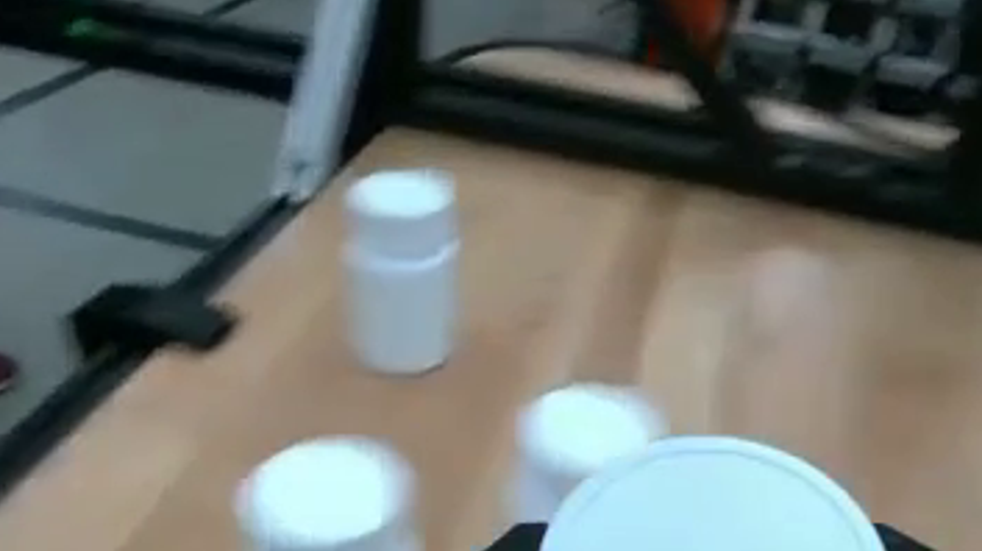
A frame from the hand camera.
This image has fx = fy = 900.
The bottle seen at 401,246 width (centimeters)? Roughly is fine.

4 cm

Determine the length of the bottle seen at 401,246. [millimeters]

77 mm

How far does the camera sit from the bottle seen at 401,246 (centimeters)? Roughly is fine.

32 cm

